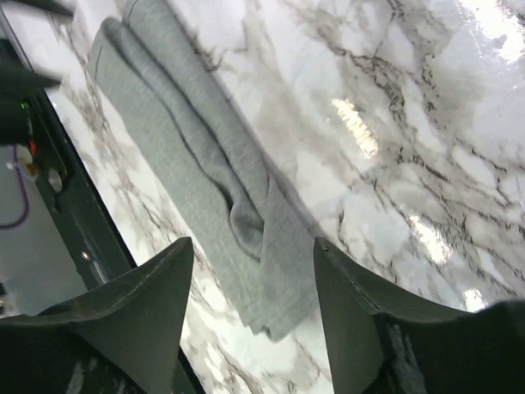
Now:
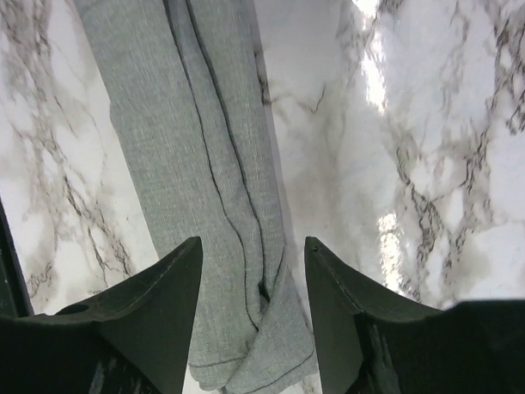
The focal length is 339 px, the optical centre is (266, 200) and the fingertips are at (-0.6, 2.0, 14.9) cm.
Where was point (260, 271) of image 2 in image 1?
[246, 206]
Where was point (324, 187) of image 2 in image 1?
[283, 105]
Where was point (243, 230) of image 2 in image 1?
[220, 178]
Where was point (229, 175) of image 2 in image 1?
[198, 139]
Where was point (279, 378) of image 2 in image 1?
[298, 301]
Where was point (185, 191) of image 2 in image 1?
[180, 169]
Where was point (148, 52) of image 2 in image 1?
[121, 83]
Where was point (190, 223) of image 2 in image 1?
[191, 193]
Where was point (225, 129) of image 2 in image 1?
[186, 105]
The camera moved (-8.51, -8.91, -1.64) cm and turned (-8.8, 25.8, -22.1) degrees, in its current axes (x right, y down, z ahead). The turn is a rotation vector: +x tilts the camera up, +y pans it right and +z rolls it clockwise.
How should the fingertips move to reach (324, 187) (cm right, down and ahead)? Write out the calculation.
Same point in image 1: (283, 105)
Lens distortion: small
Without the rotation = (283, 105) rotated by (8.8, -25.8, 22.1) degrees = (175, 23)
Parallax in y = 23 - 187 = -164 px
Pixels from centre = 23 - 200 = -177 px
Depth = (focal length * move down - pixels from centre * move ahead) / parallax = (339 * (-8.91) - (-177) * (-1.64)) / (-164) = (-3020.49 - 290.28) / (-164) = -3310.77 / (-164) = 20.2 cm
Right of the camera = (x - centre x) * depth / focal length = (324 - 266) * 20.2 / 339 = 3.5 cm
Down from the camera = (y - centre y) * depth / focal length = (187 - 200) * 20.2 / 339 = -0.8 cm
Offset = (right, down, depth) - fingertips = (3.5, -0.8, 20.2) - (-0.6, 2.0, 14.9) = (4.1, -2.8, 5.3) cm
If I closed now, would that point be between the fingertips? no
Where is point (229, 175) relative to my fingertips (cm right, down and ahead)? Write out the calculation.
Same point in image 1: (198, 139)
Lens distortion: small
Without the rotation = (198, 139) rotated by (8.8, -25.8, 22.1) degrees = (56, 3)
Parallax in x = 56 - 229 = -173 px
Pixels from centre = 56 - 266 = -210 px
Depth = (focal length * move right - pixels from centre * move ahead) / parallax = (339 * (-8.51) - (-210) * (-1.64)) / (-173) = (-2884.89 - 344.4) / (-173) = -3229.29 / (-173) = 18.7 cm
Right of the camera = (x - centre x) * depth / focal length = (229 - 266) * 18.7 / 339 = -2.0 cm
Down from the camera = (y - centre y) * depth / focal length = (175 - 200) * 18.7 / 339 = -1.4 cm
Offset = (right, down, depth) - fingertips = (-2.0, -1.4, 18.7) - (-0.6, 2.0, 14.9) = (-1.4, -3.4, 3.8) cm
If I closed now, would that point be between the fingertips? no
